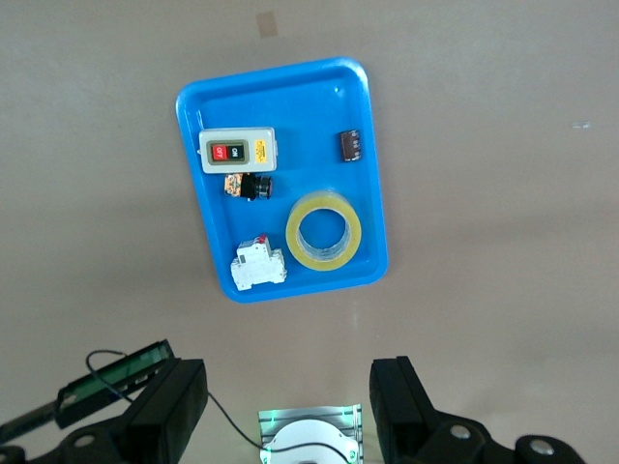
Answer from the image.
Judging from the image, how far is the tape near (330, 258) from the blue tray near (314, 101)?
0.231 metres.
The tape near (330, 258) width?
0.108 metres.
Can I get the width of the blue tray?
0.264 metres.
